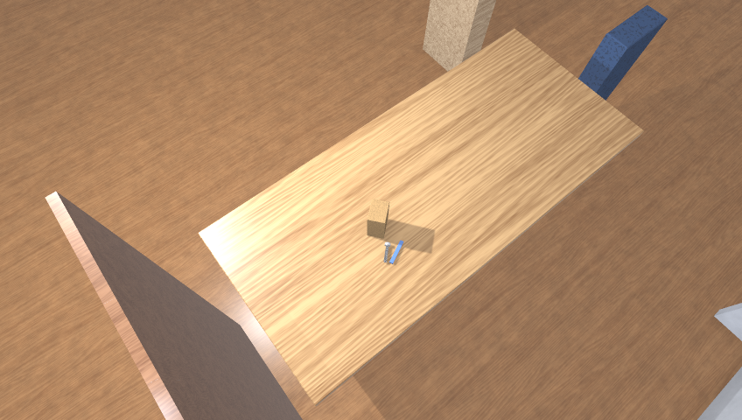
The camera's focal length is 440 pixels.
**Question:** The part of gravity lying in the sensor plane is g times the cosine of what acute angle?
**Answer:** 65°.

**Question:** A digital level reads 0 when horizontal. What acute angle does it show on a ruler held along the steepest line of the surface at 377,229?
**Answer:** 90°.

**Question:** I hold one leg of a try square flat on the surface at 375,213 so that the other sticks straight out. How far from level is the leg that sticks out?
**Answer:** 90°.

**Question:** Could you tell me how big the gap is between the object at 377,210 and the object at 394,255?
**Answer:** 4 cm.

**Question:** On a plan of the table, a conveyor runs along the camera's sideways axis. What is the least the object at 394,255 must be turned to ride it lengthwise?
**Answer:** 64°.

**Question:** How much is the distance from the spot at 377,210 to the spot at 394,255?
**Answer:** 13 cm.

